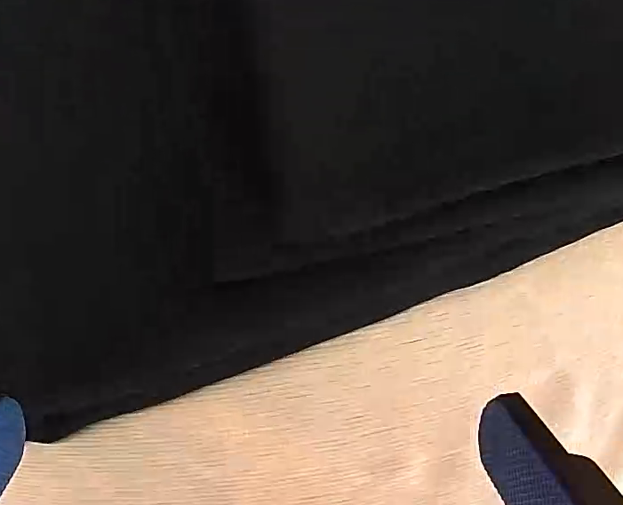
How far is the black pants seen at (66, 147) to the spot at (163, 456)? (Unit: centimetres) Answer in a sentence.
The real-world distance between the black pants seen at (66, 147) and the spot at (163, 456) is approximately 11.7cm.

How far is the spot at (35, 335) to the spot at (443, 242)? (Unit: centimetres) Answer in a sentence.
The real-world distance between the spot at (35, 335) and the spot at (443, 242) is approximately 14.7cm.

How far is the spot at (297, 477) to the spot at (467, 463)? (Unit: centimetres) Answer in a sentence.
The real-world distance between the spot at (297, 477) and the spot at (467, 463) is approximately 6.6cm.

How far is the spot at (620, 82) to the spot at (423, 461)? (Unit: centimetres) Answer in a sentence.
The real-world distance between the spot at (620, 82) and the spot at (423, 461) is approximately 16.5cm.

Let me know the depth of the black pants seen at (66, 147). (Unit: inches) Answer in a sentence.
The black pants seen at (66, 147) is at a depth of 7.0in.

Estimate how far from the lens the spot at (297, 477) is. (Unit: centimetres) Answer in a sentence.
The range from the camera to the spot at (297, 477) is 18.9cm.

